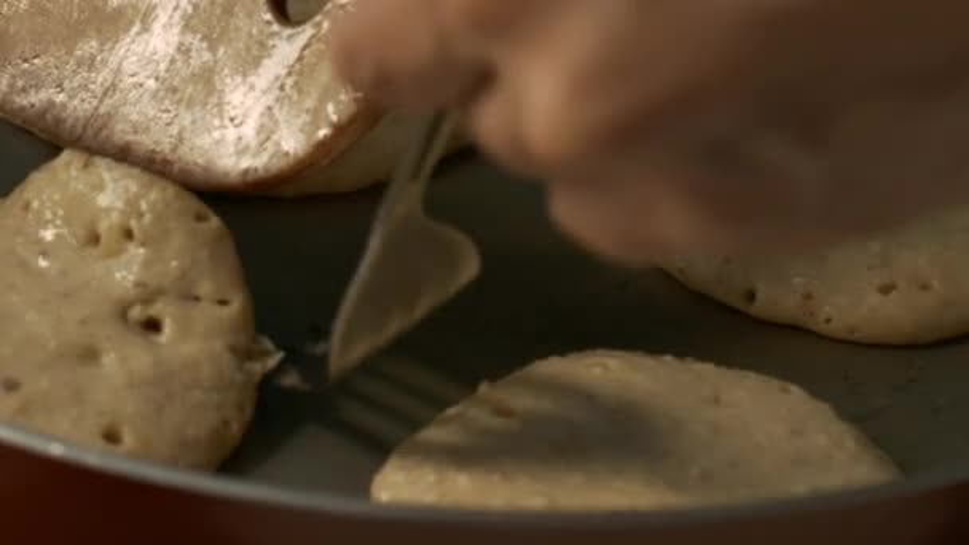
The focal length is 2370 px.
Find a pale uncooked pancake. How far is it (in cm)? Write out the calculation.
Position in the image: (630, 442)
Edges: (391, 456), (869, 442)
Apparent size = sqrt((869 - 391)**2 + (456 - 442)**2) = 478 px
True size ~ 8.5 cm
Distance = focal length * true size / apparent size = 2370 * 8.5 / 478 = 42.1 cm
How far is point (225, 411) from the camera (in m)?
0.426
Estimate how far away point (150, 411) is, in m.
0.419
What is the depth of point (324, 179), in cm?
48.9
